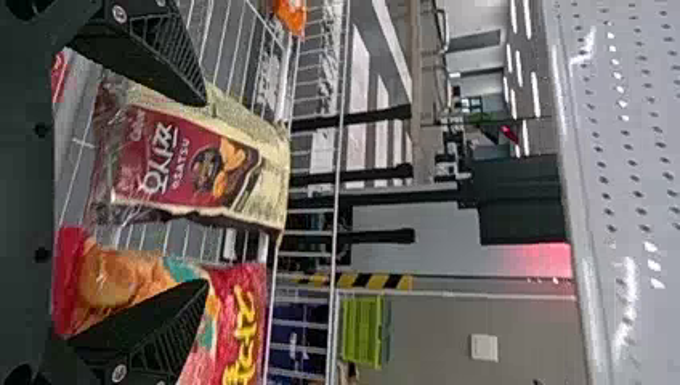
Depth of the spot at column 202, row 340 from the viewer (inches)? -> 10.3
Could you check which is nearer to the camera, the spot at column 177, row 214 or the spot at column 576, row 61? -> spot at column 177, row 214
Tell me how far into the scene the spot at column 363, row 113 sits, measured from the camera. Report lengths in inches. -> 70.1
Can you tell how far the spot at column 640, row 255 is from the camera (inches)? -> 12.1
Tell me the distance from the camera to the spot at column 566, row 127. Report lengths in inches. -> 14.1
is the spot at column 659, row 40 further away than 6 inches from cam -> Yes
